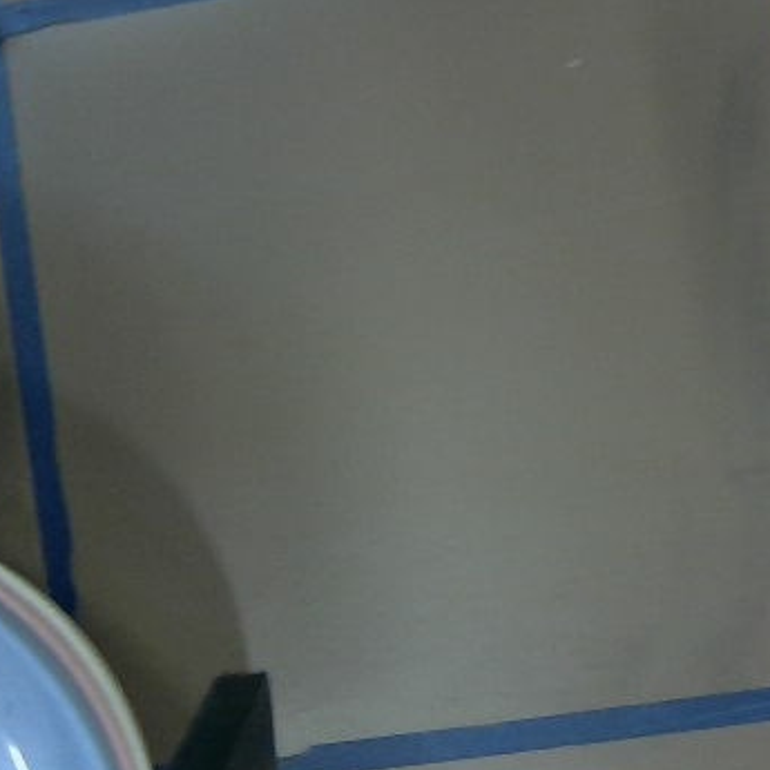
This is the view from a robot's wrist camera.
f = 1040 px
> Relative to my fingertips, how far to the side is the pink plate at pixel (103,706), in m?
0.127 meters to the left.
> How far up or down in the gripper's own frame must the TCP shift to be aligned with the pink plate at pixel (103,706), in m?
0.067 meters down.
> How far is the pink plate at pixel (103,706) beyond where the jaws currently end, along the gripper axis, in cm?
Approximately 12.7 centimeters.
